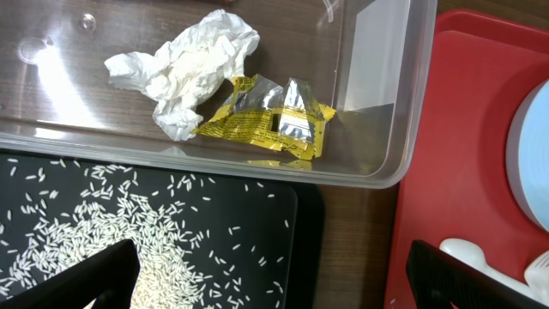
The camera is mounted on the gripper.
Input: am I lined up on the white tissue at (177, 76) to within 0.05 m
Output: No.
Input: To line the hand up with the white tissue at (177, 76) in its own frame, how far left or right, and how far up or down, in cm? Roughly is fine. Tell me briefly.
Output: It's 7 cm to the left and 4 cm up.
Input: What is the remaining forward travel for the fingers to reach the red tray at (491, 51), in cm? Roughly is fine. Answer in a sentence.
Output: The gripper's remaining advance to be level with the red tray at (491, 51) is 23 cm.
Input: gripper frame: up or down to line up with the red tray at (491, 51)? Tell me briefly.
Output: The gripper should go up.
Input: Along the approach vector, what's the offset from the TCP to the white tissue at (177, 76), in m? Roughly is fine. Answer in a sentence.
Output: Along the tool axis, the white tissue at (177, 76) sits beyond the tool tip by 0.13 m.
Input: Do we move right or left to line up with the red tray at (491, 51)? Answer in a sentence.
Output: Measured against the claw, the red tray at (491, 51) lies right.
